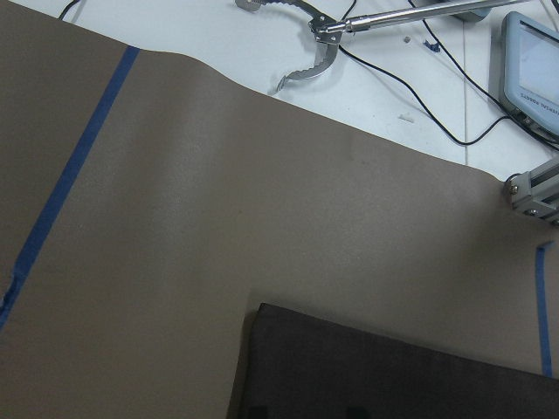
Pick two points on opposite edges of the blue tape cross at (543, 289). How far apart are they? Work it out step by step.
Real size: about 12.1 cm
Opposite edges: (543, 374), (544, 243)
Size in the image = sqrt((544 - 543)^2 + (374 - 243)^2) = 131 px
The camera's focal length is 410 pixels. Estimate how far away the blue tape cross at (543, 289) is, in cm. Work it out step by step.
Distance = focal length * real size / size in the image = 410 * 12.1 / 131 = 37.9 cm
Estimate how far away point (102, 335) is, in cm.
25.0
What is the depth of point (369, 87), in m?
0.547
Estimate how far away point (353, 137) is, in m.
0.368
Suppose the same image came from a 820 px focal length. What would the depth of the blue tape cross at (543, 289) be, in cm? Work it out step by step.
Distance = focal length * real size / size in the image = 820 * 12.1 / 131 = 75.7 cm
